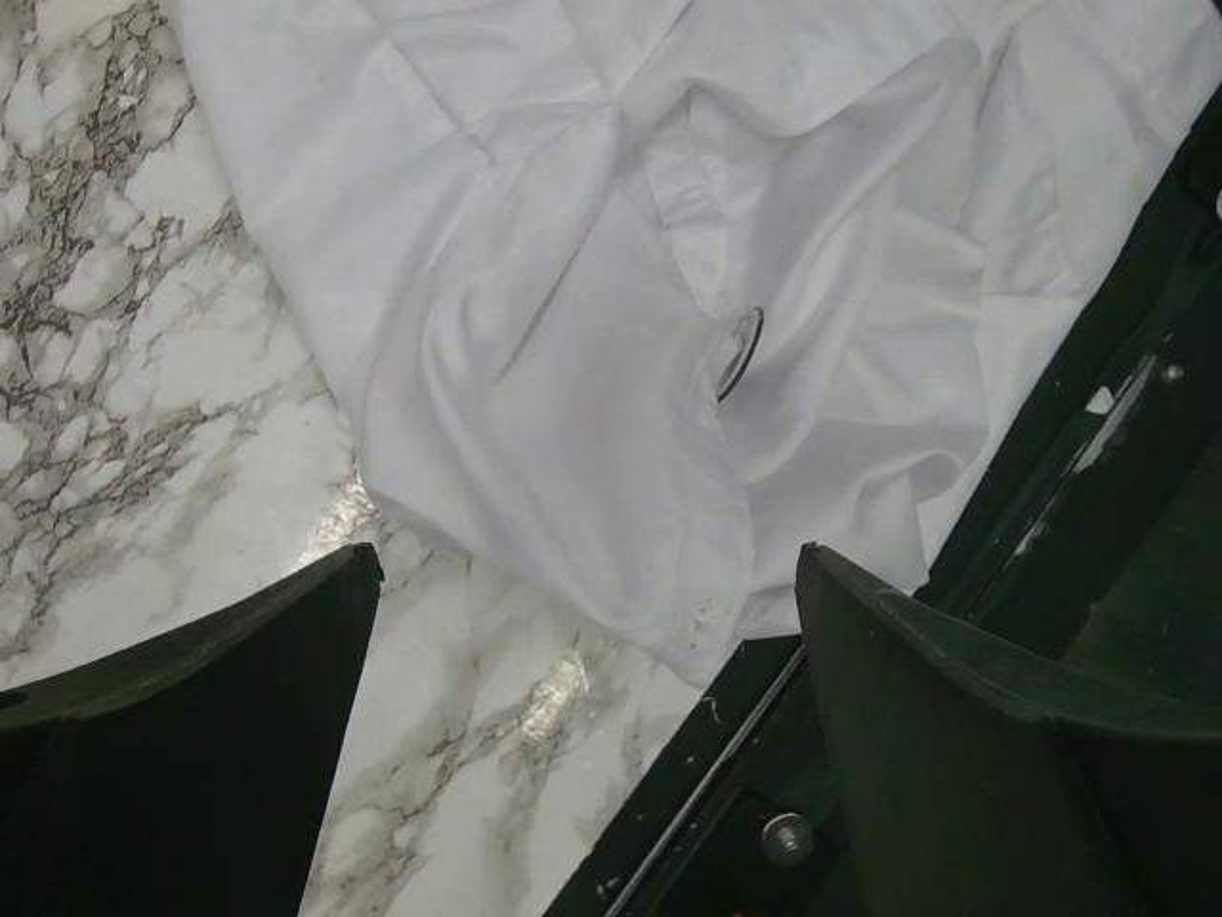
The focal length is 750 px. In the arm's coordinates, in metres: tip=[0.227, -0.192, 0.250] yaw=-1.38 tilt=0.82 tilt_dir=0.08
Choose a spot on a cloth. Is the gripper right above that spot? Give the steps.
Cloth: at (524, 211)
Going straight down, the gripper lands at: (561, 501)
Offset right in the image ≈ -0.012 m
Offset up in the image ≈ 0.110 m
Image right, in the arm's axes = (cos(yaw), sin(yaw)) = (cos(-1.38), sin(-1.38)) = (0.190, -0.982)
Image up, in the arm's axes = (-sin(yaw), cos(yaw)) = (0.982, 0.190)
Move = offset right × image right + offset up × image up = -0.012 × (0.190, -0.982) + 0.110 × (0.982, 0.190) = (0.106, 0.033) m
New position = tip + move = (0.227, -0.192) + (0.106, 0.033) = (0.333, -0.159) m
Distance to move = √(0.106² + 0.033²) = 0.111 m
Lined up (within 0.02 m)? 0.111 ≥ 0.02, so no
